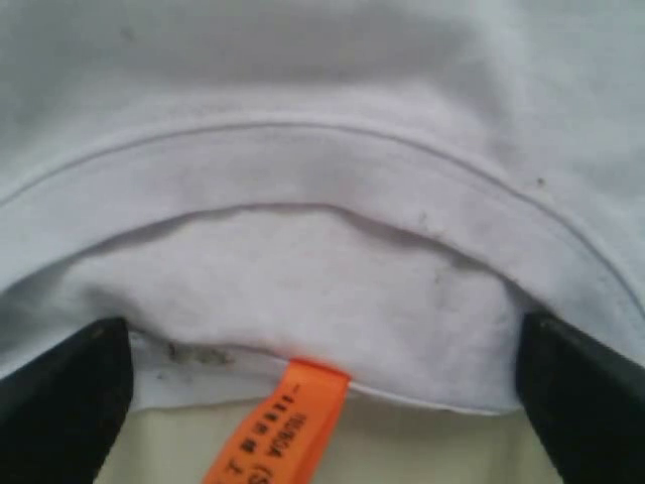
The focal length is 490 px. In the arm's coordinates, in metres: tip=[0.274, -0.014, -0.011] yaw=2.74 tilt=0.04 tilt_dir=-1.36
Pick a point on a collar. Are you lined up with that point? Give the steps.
Collar: pixel (302, 161)
Spot straight below the gripper: (327, 351)
Error right in the picture ≈ -0.006 m
Error up in the picture ≈ 0.045 m
Picture right, in the arm's axes = (cos(yaw), sin(yaw)) = (cos(2.74), sin(2.74)) = (-0.920, 0.391)
Picture up, in the arm's axes = (-sin(yaw), cos(yaw)) = (-0.391, -0.920)
Move = error right × picture right + error up × picture up = -0.006 × (-0.920, 0.391) + 0.045 × (-0.391, -0.920) = (-0.012, -0.044) m
New position = tip + move = (0.274, -0.014) + (-0.012, -0.044) = (0.262, -0.058) m
Distance to move = √((-0.012)² + (-0.044)²) = 0.046 m
Lined up (within 0.02 m)? 0.046 ≥ 0.02, so no
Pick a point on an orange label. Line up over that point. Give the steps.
Orange label: pixel (272, 429)
Spot straight below the gripper: (327, 351)
Error right in the picture ≈ -0.010 m
Error up in the picture ≈ 0.003 m
Picture right, in the arm's axes = (cos(yaw), sin(yaw)) = (cos(2.74), sin(2.74)) = (-0.920, 0.391)
Picture up, in the arm's axes = (-sin(yaw), cos(yaw)) = (-0.391, -0.920)
Move = error right × picture right + error up × picture up = -0.010 × (-0.920, 0.391) + 0.003 × (-0.391, -0.920) = (0.008, -0.007) m
New position = tip + move = (0.274, -0.014) + (0.008, -0.007) = (0.282, -0.021) m
Distance to move = √(0.008² + (-0.007)²) = 0.011 m
Lined up before moving (within 0.02 m)? 0.011 < 0.02, so yes
